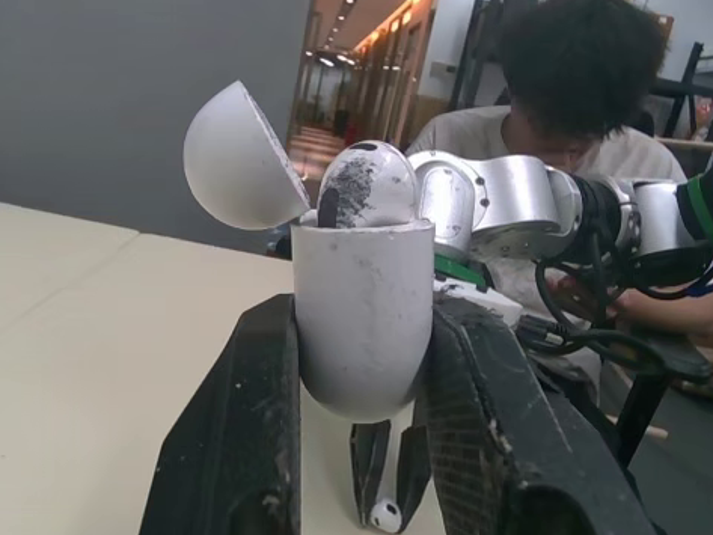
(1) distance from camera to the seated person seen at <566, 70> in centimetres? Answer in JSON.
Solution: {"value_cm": 79.8}
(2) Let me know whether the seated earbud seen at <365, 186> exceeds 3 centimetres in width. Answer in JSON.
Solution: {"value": false}
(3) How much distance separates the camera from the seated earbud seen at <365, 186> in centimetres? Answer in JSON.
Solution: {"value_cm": 8.1}
